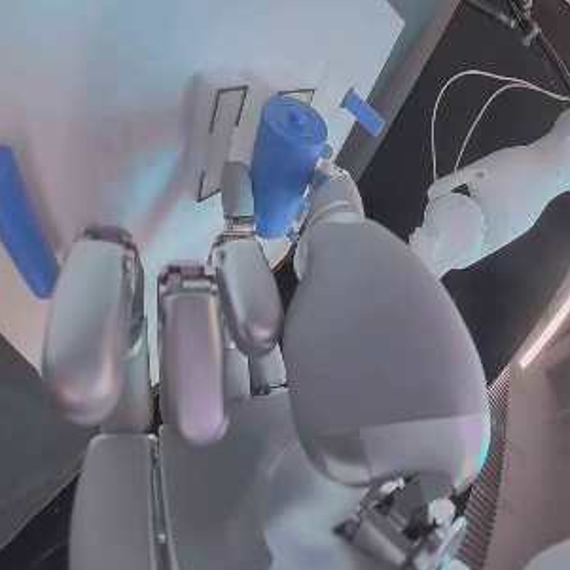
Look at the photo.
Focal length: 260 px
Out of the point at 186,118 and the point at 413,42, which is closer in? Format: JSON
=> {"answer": "point at 186,118"}
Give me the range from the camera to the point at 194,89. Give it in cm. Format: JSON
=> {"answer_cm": 9.1}
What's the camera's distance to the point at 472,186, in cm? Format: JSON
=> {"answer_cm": 29.3}
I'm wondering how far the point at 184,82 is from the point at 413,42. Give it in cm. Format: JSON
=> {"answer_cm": 39.9}
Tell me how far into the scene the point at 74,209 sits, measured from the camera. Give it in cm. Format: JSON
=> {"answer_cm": 7.9}
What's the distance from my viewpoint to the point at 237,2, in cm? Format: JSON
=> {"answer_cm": 7.5}
